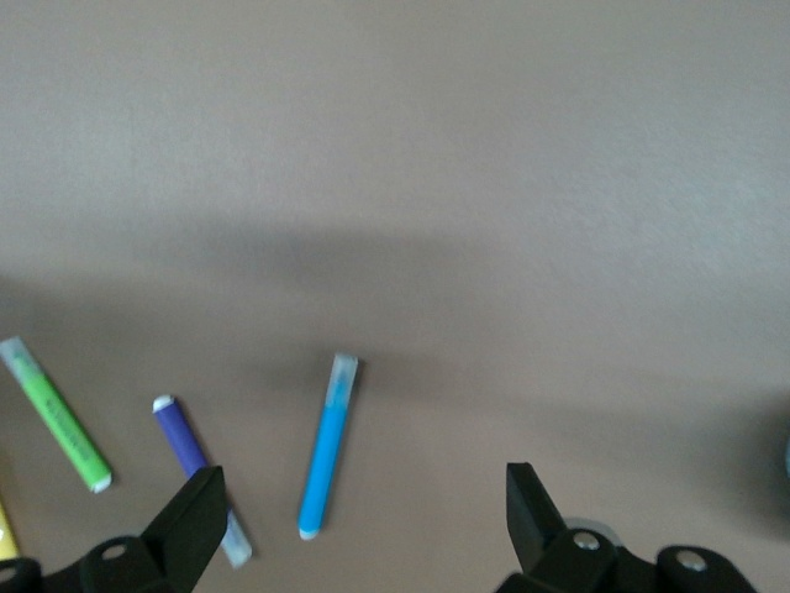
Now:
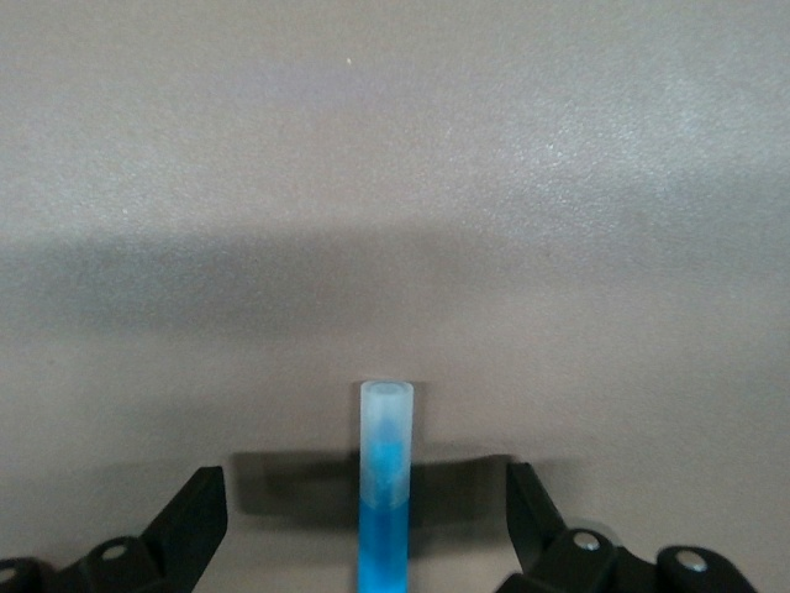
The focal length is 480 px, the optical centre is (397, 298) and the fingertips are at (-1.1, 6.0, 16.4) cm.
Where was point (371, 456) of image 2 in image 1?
[333, 385]
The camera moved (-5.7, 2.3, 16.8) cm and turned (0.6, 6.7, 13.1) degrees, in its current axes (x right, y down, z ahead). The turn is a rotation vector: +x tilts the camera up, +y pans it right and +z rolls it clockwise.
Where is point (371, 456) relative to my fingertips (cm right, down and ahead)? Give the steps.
In image 1: (333, 385)
Lens distortion: small
Corrected for the turn = (333, 385) rotated by (-0.6, -6.7, -13.1) degrees = (298, 411)
Parallax in x = 298 - 371 = -73 px
Pixels from centre = 298 - 397 = -99 px
Depth = (focal length * move right - pixels from centre * move ahead) / parallax = (480 * (-5.7) - (-99) * 16.8) / (-73) = (-2736 - (-1663.2)) / (-73) = -1072.8 / (-73) = 14.7 cm
Right of the camera = (x - centre x) * depth / focal length = (371 - 397) * 14.7 / 480 = -0.8 cm
Down from the camera = (y - centre y) * depth / focal length = (456 - 298) * 14.7 / 480 = 4.8 cm
From the fingertips = (right, down, depth) - fingertips = (-0.8, 4.8, 14.7) - (-1.1, 6.0, 16.4) = (0.3, -1.2, -1.7) cm
If I closed now, would that point be between the fingertips? maybe
